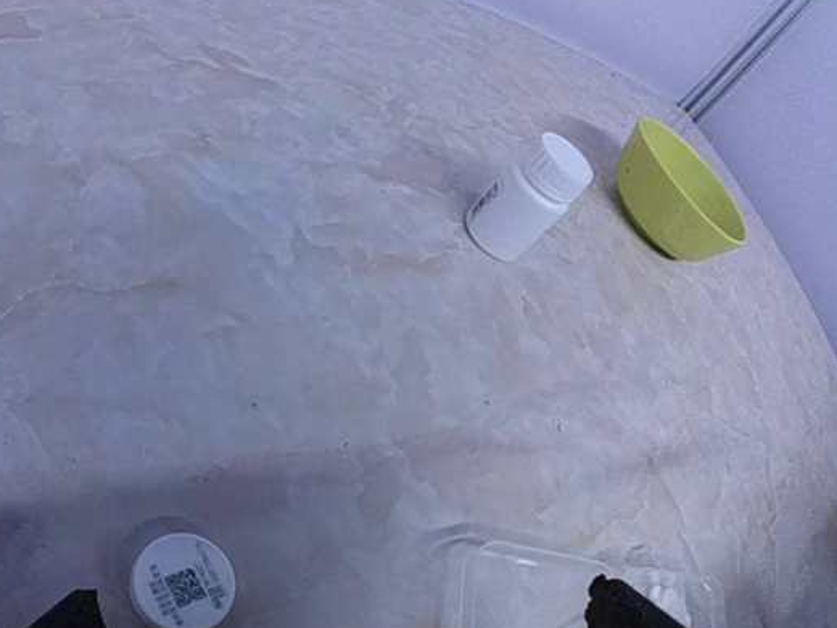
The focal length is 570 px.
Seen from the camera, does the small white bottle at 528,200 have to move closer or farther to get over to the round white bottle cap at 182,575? Closer
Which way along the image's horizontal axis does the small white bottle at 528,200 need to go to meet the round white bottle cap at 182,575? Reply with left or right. Left
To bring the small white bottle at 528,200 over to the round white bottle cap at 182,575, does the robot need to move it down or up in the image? Down
